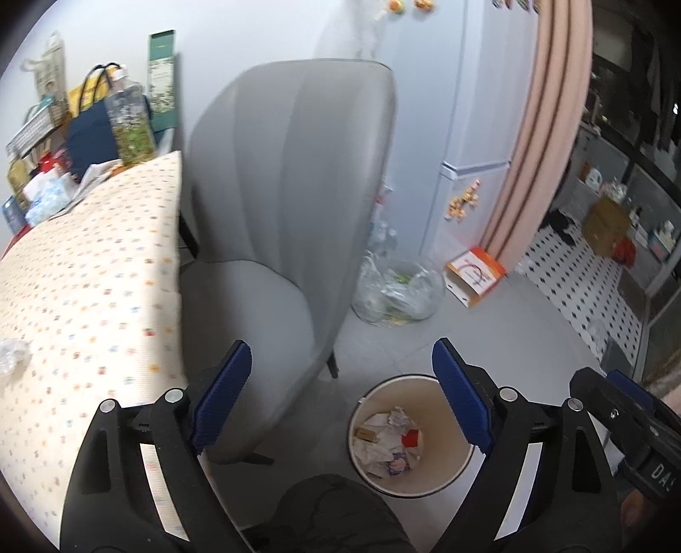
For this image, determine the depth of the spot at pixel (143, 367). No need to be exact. approximately 143 mm
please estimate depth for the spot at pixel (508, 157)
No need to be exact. approximately 862 mm
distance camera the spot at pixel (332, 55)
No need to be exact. approximately 749 mm
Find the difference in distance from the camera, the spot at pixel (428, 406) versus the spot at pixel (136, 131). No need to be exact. approximately 154 mm
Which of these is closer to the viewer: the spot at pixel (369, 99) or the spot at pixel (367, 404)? the spot at pixel (369, 99)
